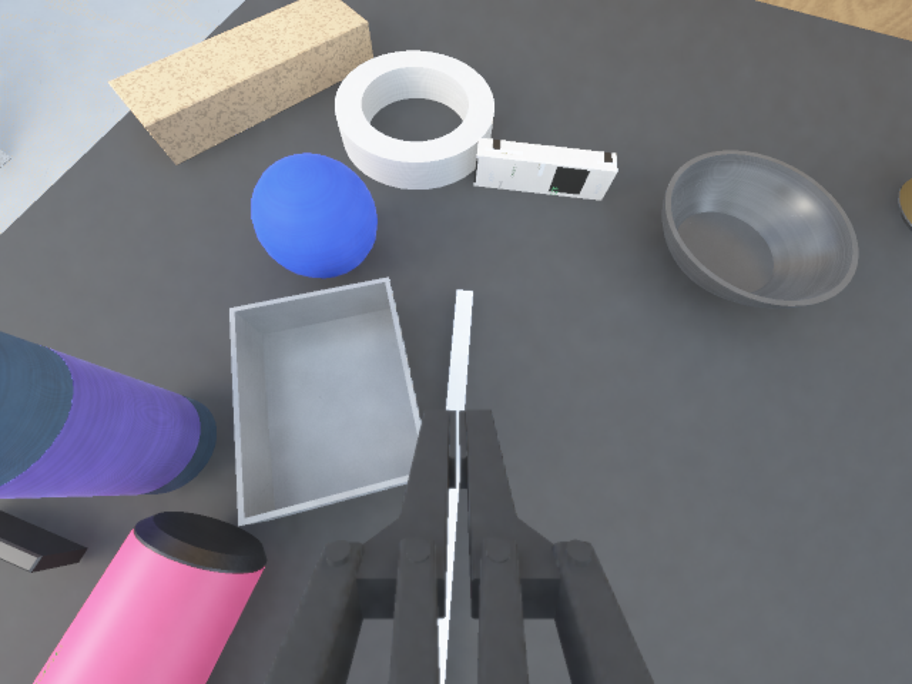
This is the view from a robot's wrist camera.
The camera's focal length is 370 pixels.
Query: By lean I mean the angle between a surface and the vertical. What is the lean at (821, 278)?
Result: 30°
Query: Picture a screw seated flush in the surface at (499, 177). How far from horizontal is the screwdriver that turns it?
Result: 0°
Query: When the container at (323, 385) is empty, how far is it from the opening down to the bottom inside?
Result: 3.1cm
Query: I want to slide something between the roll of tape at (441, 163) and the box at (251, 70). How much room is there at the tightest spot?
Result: 2.6cm
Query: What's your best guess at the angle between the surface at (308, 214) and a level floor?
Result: 37°
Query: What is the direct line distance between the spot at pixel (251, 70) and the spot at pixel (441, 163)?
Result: 14.9cm
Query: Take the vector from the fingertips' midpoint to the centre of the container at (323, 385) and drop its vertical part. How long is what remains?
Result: 6.7cm
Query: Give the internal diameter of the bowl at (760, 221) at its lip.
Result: 10.6cm
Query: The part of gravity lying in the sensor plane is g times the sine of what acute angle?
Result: 21°
